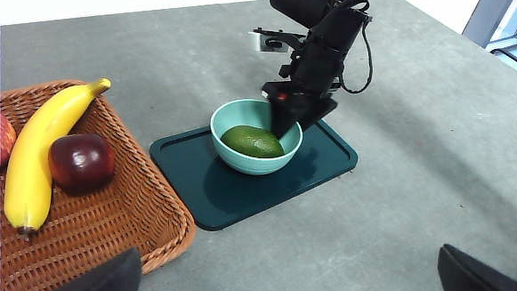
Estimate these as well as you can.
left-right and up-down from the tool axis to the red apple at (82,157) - left 218 mm, down 74 mm
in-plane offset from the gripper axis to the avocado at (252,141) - left 51 mm, down 87 mm
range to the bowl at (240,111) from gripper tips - 444 mm
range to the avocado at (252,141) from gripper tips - 399 mm
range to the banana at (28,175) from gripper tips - 392 mm
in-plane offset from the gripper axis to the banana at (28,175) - left 266 mm, down 87 mm
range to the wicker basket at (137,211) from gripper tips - 361 mm
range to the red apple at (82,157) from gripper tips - 371 mm
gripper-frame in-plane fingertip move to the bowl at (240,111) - left 70 mm, down 59 mm
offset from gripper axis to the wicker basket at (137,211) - left 169 mm, down 135 mm
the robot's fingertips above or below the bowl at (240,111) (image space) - below
